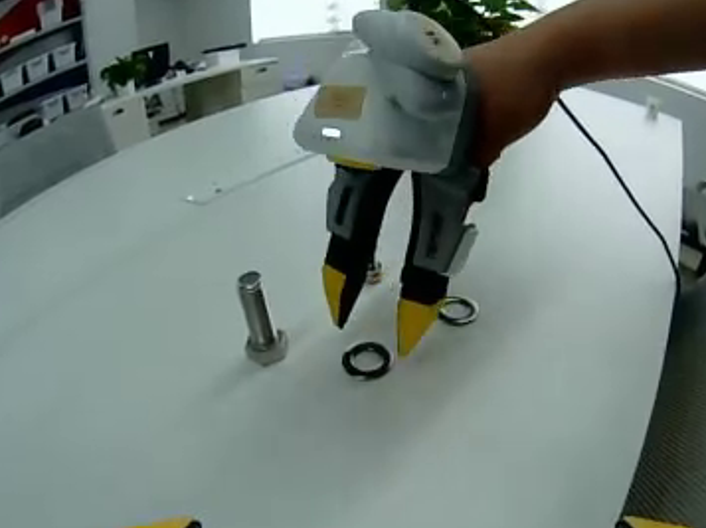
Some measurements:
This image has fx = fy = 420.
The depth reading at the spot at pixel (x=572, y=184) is 22.9 in.
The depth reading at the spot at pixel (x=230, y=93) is 110.7 in.
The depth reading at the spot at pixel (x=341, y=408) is 10.0 in.
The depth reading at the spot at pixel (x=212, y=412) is 10.0 in.
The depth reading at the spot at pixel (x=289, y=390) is 10.6 in.
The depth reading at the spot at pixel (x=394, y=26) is 5.8 in.
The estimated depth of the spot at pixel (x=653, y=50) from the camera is 7.6 in.
